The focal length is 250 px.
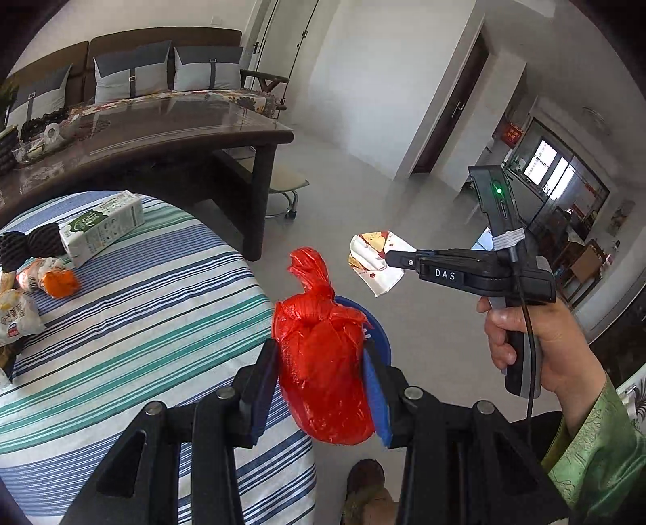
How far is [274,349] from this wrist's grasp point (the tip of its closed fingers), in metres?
0.030

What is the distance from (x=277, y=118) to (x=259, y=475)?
3235 millimetres

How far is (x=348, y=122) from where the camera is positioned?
2.089 metres

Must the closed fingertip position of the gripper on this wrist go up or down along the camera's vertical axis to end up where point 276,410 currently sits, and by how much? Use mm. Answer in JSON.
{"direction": "down", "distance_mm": 72}

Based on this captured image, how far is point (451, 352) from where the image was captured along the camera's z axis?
91.6 cm

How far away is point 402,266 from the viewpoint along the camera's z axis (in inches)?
9.82

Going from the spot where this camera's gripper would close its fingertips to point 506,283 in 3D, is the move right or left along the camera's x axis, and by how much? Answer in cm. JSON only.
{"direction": "right", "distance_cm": 13.5}

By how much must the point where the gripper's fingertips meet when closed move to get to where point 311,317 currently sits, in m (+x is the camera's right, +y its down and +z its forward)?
(-0.003, -0.016, -0.009)

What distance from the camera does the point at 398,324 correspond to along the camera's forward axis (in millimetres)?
936

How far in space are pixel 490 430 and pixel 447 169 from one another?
3.481 metres

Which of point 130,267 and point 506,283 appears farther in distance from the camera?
point 130,267

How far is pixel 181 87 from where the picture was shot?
3.825ft

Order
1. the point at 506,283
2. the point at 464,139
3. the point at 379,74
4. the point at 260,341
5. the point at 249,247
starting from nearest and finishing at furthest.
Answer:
the point at 506,283 < the point at 260,341 < the point at 249,247 < the point at 379,74 < the point at 464,139

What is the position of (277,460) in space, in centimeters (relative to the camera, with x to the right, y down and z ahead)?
(-3.1, 13.8, 15.1)

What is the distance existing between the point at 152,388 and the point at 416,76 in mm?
2412

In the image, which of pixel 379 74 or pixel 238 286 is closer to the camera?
pixel 238 286

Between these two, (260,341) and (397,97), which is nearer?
(260,341)

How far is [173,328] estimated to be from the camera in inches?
7.81

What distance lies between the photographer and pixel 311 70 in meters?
2.001

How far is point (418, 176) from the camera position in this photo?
8.346 ft

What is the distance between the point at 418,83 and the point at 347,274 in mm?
1825

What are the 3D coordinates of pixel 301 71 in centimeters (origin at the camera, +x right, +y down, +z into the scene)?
(-19.0, -233.4, 206.2)

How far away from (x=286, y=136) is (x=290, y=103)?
2.451 metres

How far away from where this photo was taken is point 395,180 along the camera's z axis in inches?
83.06

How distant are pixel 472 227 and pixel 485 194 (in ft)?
7.936

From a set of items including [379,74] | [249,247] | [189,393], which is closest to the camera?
[189,393]

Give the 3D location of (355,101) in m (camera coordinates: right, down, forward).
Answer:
(0.358, -1.714, 1.929)
